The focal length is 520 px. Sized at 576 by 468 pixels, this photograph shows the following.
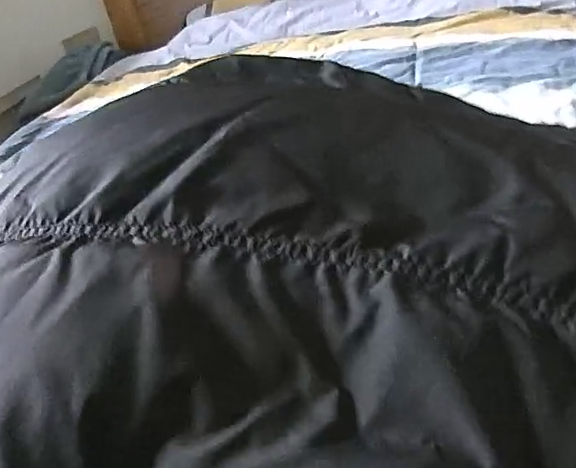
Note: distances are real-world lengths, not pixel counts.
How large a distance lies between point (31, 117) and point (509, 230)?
1894mm

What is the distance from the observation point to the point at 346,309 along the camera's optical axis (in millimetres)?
140

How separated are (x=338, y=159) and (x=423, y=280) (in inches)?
2.28

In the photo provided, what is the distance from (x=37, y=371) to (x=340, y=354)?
84 millimetres

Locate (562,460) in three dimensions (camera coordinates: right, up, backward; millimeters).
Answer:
(68, -53, -106)

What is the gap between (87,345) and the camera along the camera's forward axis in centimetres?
13.2

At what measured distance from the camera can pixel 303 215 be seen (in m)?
0.161

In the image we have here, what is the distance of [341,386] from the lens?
124 mm

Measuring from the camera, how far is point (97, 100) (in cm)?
123.1

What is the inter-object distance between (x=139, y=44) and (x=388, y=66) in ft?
4.057

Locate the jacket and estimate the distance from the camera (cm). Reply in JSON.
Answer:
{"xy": [358, 247], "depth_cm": 15.3}

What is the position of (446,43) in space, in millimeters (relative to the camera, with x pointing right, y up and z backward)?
(287, 375, -911)

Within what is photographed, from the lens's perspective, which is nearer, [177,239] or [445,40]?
[177,239]

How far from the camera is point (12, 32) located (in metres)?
1.781

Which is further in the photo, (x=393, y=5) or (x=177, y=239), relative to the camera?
(x=393, y=5)

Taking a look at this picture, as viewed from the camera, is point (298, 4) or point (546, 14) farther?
point (298, 4)

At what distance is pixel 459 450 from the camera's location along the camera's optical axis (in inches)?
4.27

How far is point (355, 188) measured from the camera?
17.0 centimetres
